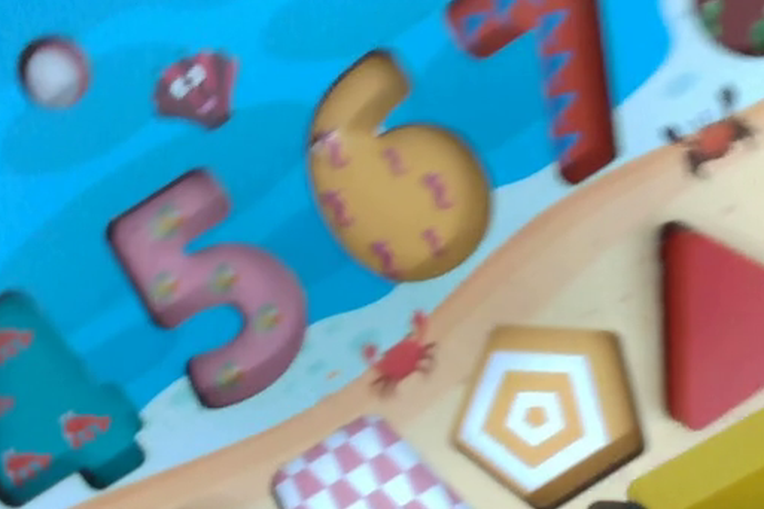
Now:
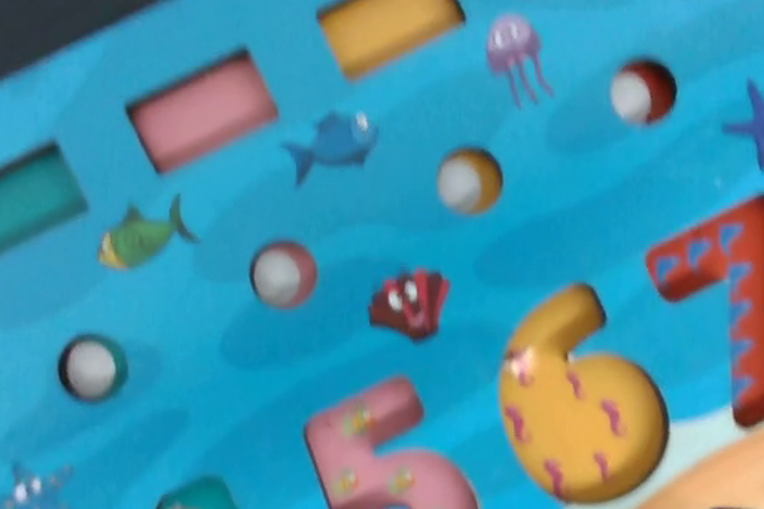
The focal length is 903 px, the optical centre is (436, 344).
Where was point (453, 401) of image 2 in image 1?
[263, 188]
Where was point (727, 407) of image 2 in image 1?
[551, 164]
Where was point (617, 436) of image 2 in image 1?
[443, 209]
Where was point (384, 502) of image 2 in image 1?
[207, 301]
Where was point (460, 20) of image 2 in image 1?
out of view
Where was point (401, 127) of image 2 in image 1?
out of view
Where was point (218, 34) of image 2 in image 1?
out of view
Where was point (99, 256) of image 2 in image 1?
out of view
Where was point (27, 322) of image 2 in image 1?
out of view
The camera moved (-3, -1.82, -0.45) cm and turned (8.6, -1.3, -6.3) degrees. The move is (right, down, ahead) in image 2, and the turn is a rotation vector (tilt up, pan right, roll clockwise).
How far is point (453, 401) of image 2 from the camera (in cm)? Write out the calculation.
Match in image 1: (263, 188)
Lens distortion: small
With the camera's turn undone = (263, 188) rotated by (-8.6, 1.3, 6.3) degrees = (297, 309)
Shift in x = 297 - 453 = -156 px
Pixels from centre = 297 - 436 = -139 px
Depth = (focal length · move right - pixels from centre · move ahead) / shift = (903 · (-3) - (-139) · (-0.45)) / (-156) = (-2709 - 62.55) / (-156) = -2771.55 / (-156) = 17.8 cm
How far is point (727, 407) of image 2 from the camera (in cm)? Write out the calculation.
Match in image 1: (551, 164)
Lens distortion: small
With the camera's turn undone = (551, 164) rotated by (-8.6, 1.3, 6.3) degrees = (581, 316)
Shift in x = 581 - 727 = -146 px
Pixels from centre = 581 - 436 = 145 px
Depth = (focal length · move right - pixels from centre · move ahead) / shift = (903 · (-3) - 145 · (-0.45)) / (-146) = (-2709 - (-65.25)) / (-146) = -2643.75 / (-146) = 18.1 cm
